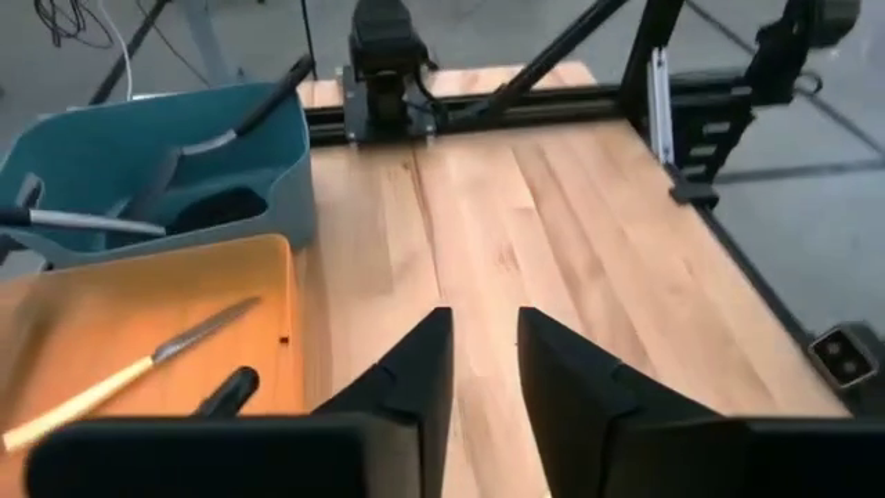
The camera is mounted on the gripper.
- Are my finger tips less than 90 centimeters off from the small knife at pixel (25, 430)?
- Yes.
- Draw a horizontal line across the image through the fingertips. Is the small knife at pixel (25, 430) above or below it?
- Below.
